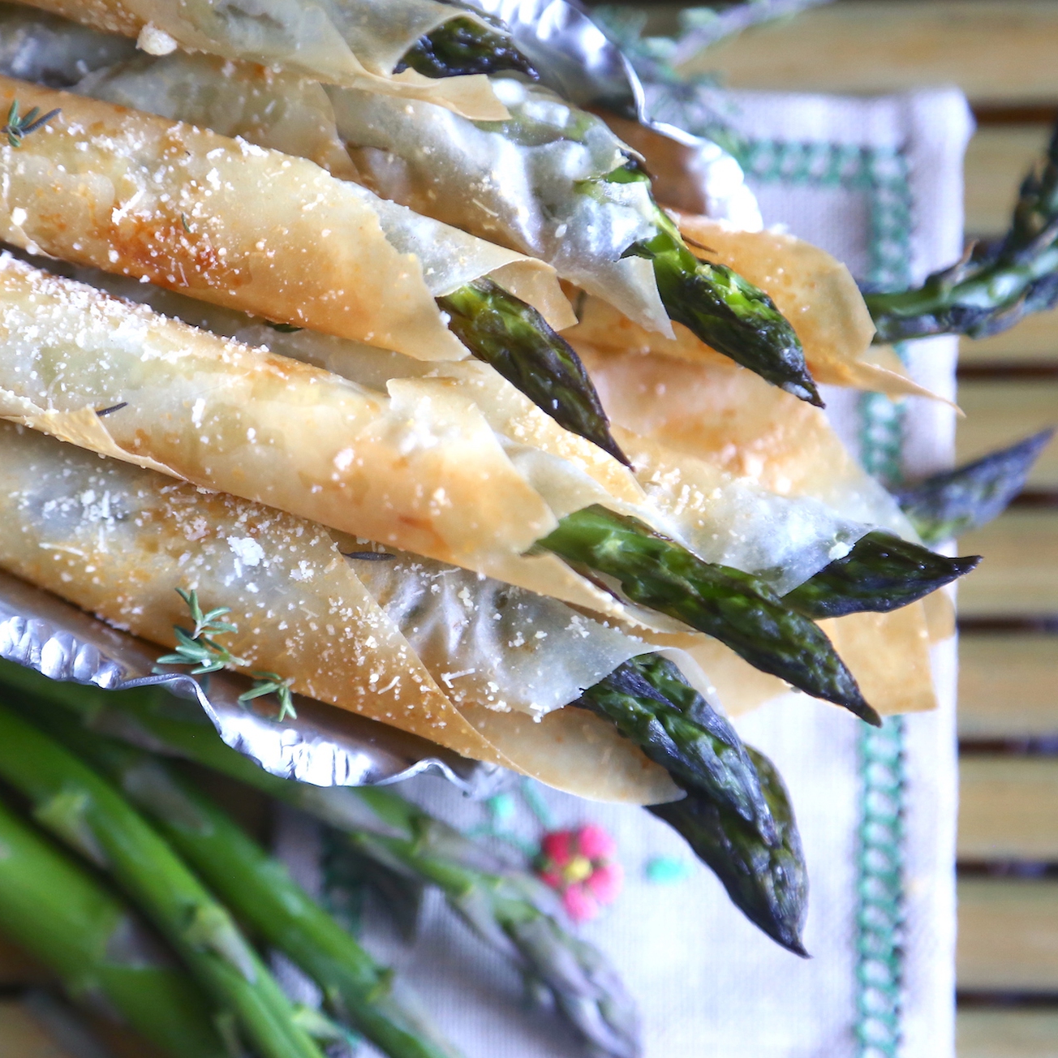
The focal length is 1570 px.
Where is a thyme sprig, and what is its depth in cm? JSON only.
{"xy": [219, 654], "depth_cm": 18.3}
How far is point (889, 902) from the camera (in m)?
0.22
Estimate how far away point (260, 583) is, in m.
0.19
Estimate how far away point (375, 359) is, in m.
0.19
